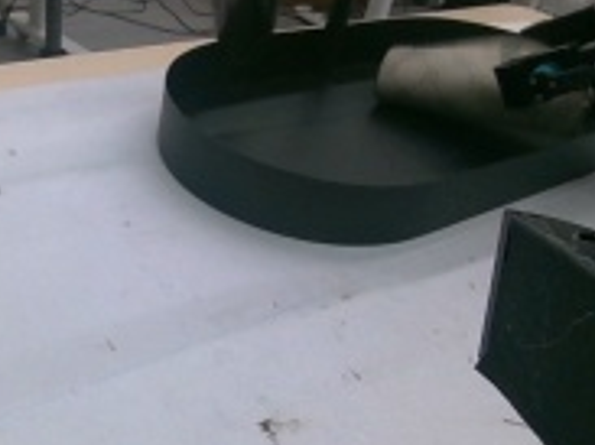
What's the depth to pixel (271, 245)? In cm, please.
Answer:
Pixel (271, 245) lies at roughly 29.4 cm from the camera.
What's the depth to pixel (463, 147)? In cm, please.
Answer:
Pixel (463, 147) lies at roughly 41.1 cm from the camera.
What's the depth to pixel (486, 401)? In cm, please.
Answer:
Pixel (486, 401) lies at roughly 24.8 cm from the camera.
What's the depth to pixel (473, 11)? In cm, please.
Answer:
Pixel (473, 11) lies at roughly 72.7 cm from the camera.
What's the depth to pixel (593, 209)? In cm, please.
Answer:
Pixel (593, 209) lies at roughly 38.3 cm from the camera.
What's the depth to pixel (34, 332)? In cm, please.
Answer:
Pixel (34, 332) lies at roughly 22.3 cm from the camera.
